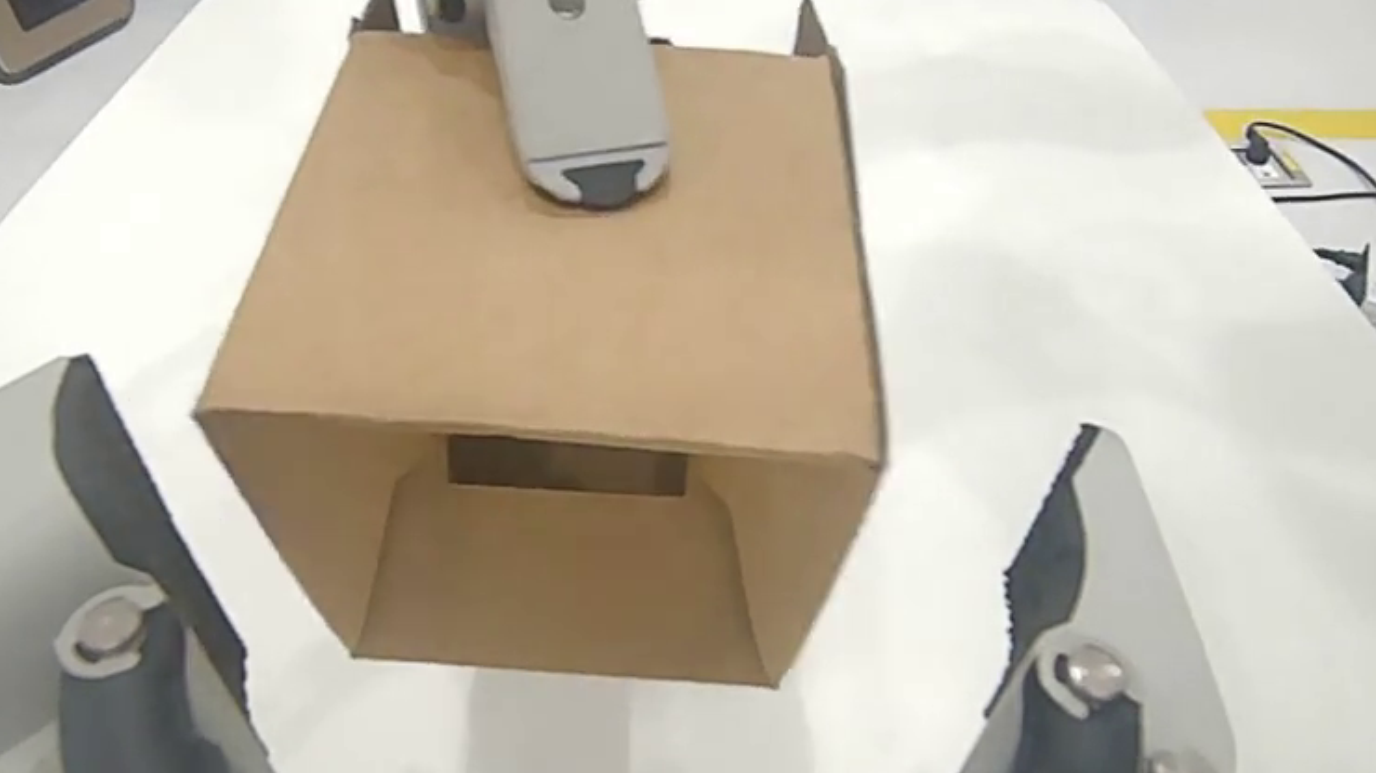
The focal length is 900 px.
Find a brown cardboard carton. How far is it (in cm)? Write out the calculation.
Position in the image: (564, 320)
Endpoints: (207, 379), (877, 342)
Span in pixels = sqrt((877 - 207)**2 + (379 - 342)**2) = 671 px
Actual span ~ 7.9 cm
Depth = focal length * actual span / span in pixels = 900 * 7.9 / 671 = 10.6 cm
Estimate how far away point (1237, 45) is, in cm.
174.7
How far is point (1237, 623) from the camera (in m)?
0.254
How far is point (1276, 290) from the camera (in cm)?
36.1
